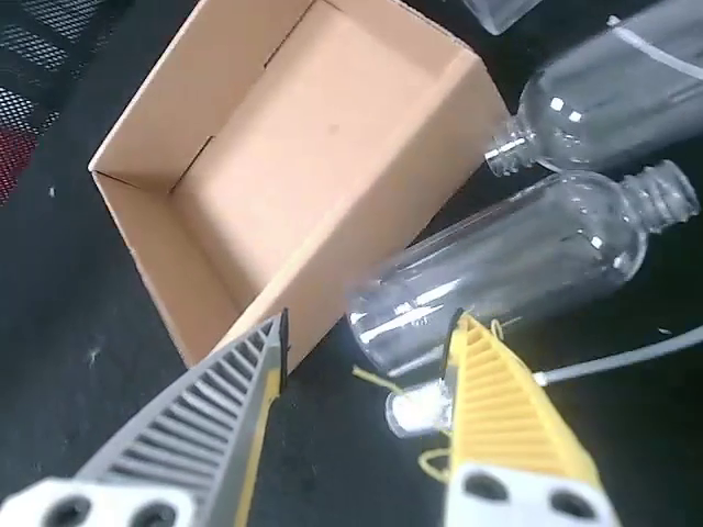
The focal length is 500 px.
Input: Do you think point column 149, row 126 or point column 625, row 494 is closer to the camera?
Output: point column 625, row 494
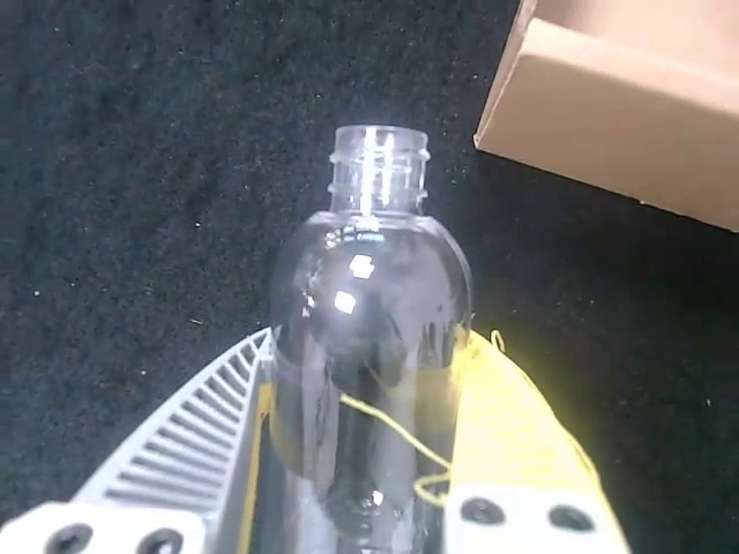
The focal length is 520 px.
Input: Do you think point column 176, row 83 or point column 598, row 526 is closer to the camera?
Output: point column 598, row 526
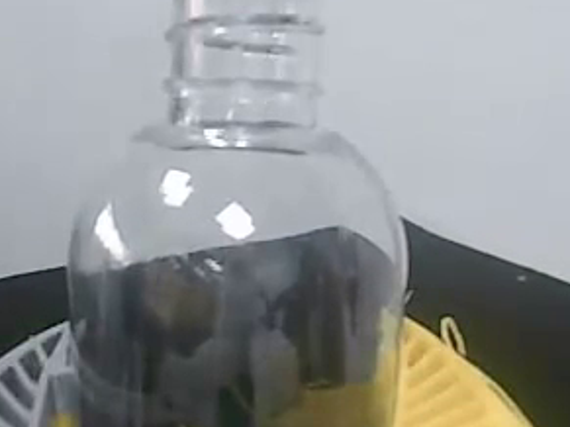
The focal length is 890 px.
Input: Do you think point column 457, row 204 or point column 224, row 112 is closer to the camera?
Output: point column 224, row 112
